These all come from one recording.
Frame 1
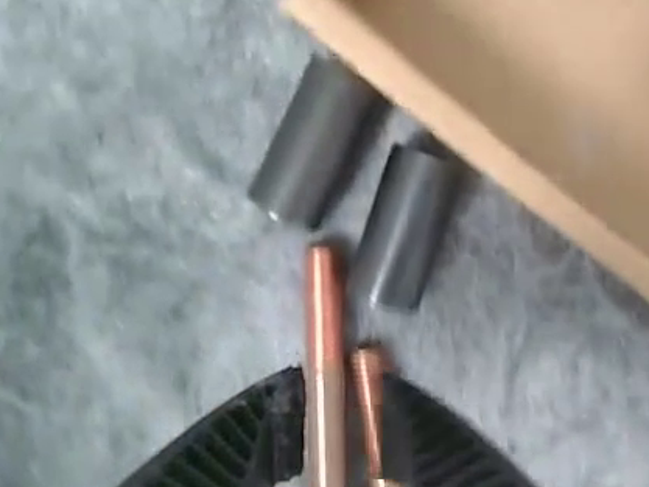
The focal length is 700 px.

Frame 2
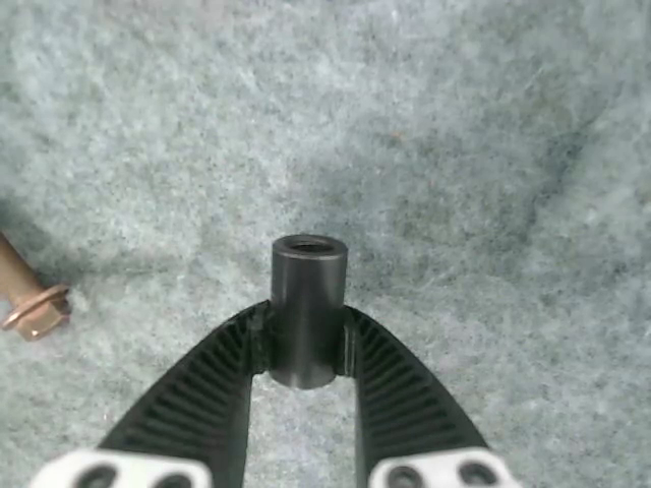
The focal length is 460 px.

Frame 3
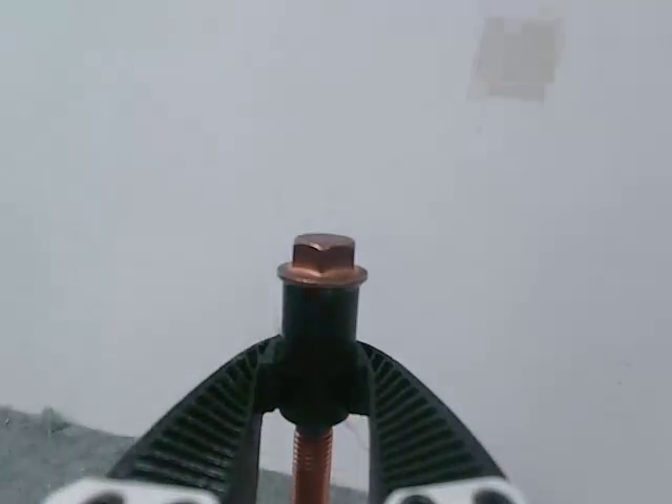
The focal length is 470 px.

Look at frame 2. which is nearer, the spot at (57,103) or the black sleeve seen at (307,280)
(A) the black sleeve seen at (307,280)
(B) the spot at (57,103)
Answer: A
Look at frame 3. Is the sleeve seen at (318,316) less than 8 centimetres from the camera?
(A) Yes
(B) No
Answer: B
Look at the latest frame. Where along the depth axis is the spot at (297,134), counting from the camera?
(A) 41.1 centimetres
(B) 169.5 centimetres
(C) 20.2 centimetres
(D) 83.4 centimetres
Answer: A
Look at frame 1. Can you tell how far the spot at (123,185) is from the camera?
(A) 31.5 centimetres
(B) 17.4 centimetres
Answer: B
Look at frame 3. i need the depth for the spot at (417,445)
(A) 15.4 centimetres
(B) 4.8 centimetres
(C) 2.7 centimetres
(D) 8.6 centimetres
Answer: D
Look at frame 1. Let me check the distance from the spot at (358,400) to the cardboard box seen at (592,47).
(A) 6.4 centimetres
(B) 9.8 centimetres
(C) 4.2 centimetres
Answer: B
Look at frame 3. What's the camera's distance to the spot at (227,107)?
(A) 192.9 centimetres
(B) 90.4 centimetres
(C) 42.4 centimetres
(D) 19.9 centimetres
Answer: C
